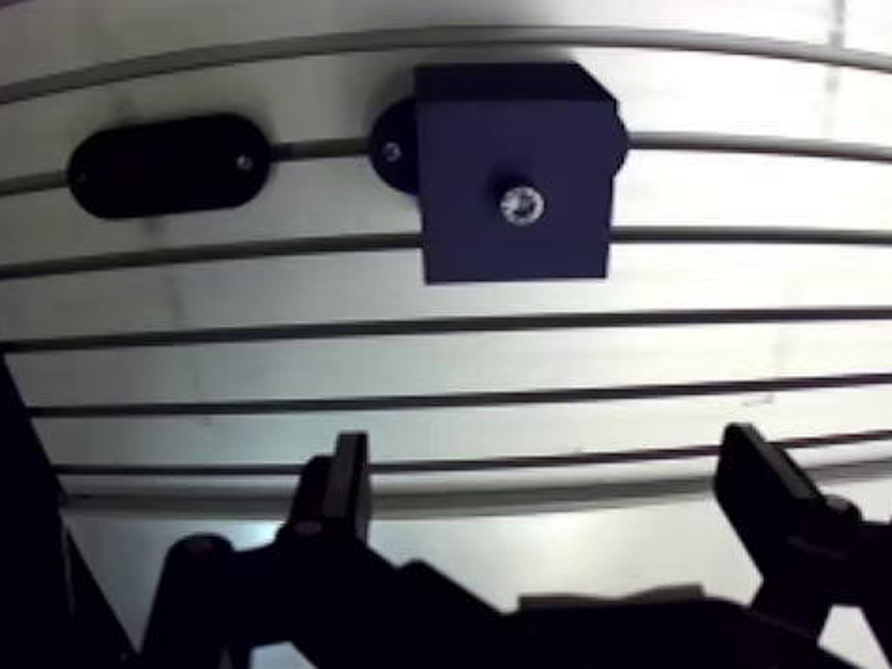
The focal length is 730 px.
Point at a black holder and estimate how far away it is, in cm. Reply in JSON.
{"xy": [169, 167], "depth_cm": 31.3}
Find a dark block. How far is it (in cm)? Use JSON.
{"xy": [514, 116], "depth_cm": 24.9}
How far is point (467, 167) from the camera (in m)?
0.260
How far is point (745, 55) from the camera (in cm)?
29.4
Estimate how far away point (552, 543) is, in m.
0.466
